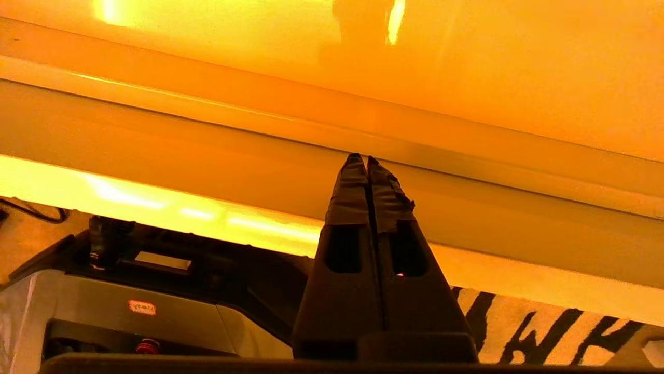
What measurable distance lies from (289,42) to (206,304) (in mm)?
321

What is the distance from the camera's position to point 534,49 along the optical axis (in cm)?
17.5

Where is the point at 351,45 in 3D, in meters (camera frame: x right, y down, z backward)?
(0.010, -0.079, -0.184)

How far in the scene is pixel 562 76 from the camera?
0.177 meters

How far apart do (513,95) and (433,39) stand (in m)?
0.056

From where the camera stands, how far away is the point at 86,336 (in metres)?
0.403

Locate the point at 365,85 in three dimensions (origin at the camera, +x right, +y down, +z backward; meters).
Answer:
(0.018, -0.059, -0.193)

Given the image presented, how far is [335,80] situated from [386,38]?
0.036 metres

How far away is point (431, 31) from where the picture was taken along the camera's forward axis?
17.7 cm

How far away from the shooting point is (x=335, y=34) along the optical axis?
0.596 ft

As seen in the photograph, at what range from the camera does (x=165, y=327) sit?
397 millimetres

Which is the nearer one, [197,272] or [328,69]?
[328,69]

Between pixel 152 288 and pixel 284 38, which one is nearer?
pixel 284 38

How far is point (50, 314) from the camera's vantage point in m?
0.394

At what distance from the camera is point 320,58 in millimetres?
188

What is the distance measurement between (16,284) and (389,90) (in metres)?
0.478

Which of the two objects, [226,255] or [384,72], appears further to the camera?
[226,255]

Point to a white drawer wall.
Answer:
(208, 166)
